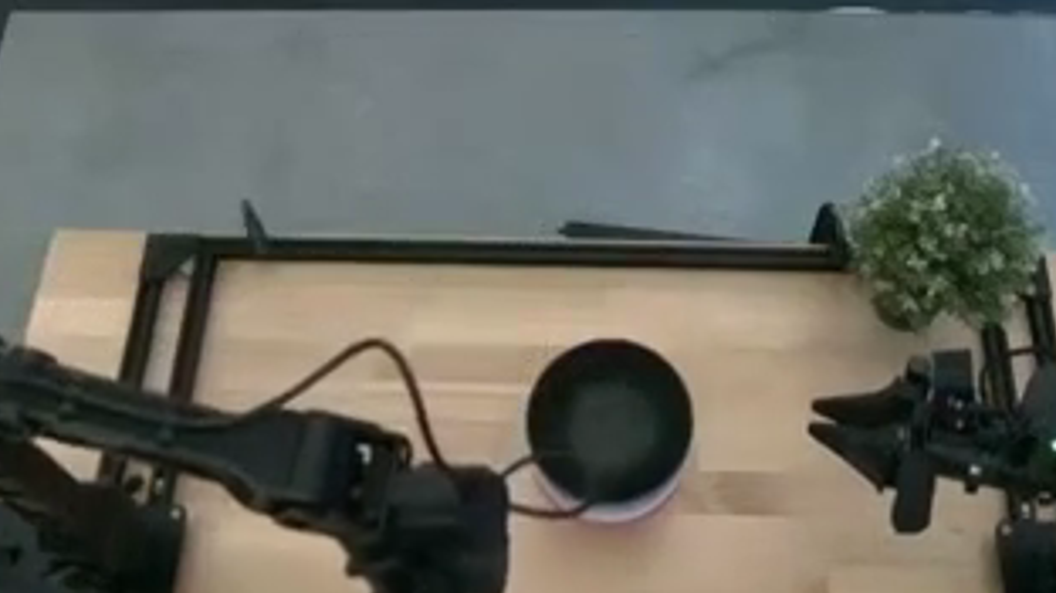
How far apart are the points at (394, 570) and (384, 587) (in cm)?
2.4
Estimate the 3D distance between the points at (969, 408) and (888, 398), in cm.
9.8
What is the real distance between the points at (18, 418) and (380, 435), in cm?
22.5
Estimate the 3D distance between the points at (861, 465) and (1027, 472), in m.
0.130
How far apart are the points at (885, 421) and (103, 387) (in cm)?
62.7
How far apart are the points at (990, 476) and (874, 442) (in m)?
0.099
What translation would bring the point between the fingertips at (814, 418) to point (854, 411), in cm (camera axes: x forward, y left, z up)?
0.9, -3.7, 0.6
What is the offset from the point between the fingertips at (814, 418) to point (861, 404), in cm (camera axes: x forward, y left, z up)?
0.4, -4.2, 1.2
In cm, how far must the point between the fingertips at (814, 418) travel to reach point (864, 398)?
4.9
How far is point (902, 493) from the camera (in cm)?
83.7
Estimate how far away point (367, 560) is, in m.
0.791
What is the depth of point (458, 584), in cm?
80.5
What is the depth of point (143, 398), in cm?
68.6
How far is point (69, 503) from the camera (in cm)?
86.5
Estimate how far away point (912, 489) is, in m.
0.833
